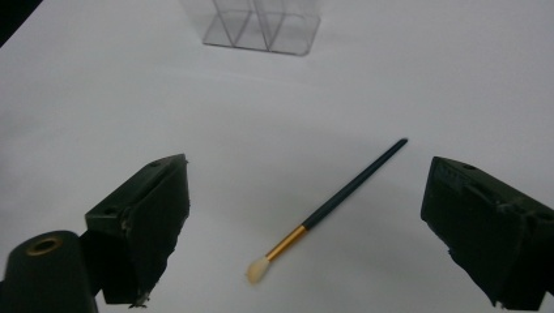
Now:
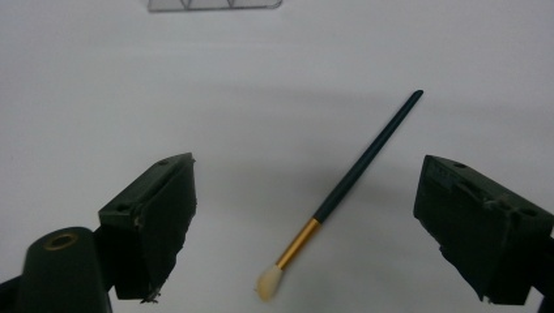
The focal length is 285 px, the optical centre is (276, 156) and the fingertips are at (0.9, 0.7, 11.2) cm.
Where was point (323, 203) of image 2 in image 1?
[311, 215]
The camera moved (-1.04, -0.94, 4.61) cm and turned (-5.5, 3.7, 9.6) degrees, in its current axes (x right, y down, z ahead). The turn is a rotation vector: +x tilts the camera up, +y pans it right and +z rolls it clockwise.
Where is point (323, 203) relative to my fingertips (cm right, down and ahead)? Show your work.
Same point in image 1: (311, 215)
Lens distortion: small
Corrected for the turn = (311, 215) rotated by (5.5, -3.7, -9.6) degrees = (299, 182)
Shift in x = 299 − 323 = -24 px
Pixels from centre = 299 − 276 = 23 px
Depth = (focal length × move right − pixels from centre × move ahead) ÷ shift = (285 × (-1.04) − 23 × 4.61) ÷ (-24) = (-296.4 − 106.03) ÷ (-24) = -402.43 ÷ (-24) = 16.8 cm
Right of the camera = (x − centre x) × depth ÷ focal length = (323 − 276) × 16.8 ÷ 285 = 2.8 cm
Down from the camera = (y − centre y) × depth ÷ focal length = (203 − 156) × 16.8 ÷ 285 = 2.8 cm
From the fingertips = (right, down, depth) − fingertips = (2.8, 2.8, 16.8) − (0.9, 0.7, 11.2) = (1.9, 2.1, 5.6) cm
Between the fingers? no
